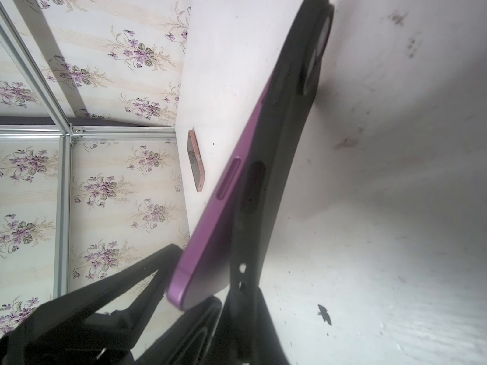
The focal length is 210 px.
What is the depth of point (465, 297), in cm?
8.9
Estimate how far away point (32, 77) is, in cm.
53.0
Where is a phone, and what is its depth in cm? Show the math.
Location: (194, 156)
Opposite edges: (188, 131), (202, 188)
Size in pixels = sqrt((202 - 188)^2 + (188 - 131)^2) = 59 px
Physical size: about 15.5 cm
Distance from the camera = focal length * physical size / size in pixels = 210 * 15.5 / 59 = 55.2 cm
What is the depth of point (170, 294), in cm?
7.2
